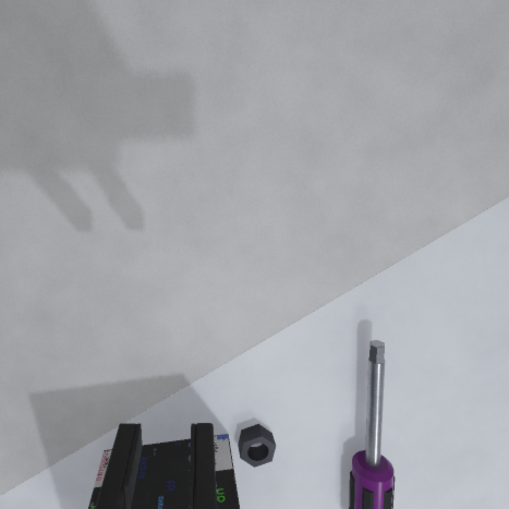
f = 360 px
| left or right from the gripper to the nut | right |
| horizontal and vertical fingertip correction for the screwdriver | right 11 centimetres, down 9 centimetres |
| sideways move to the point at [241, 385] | right 3 centimetres |
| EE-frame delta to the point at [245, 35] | right 3 centimetres, up 13 centimetres, forward 9 centimetres |
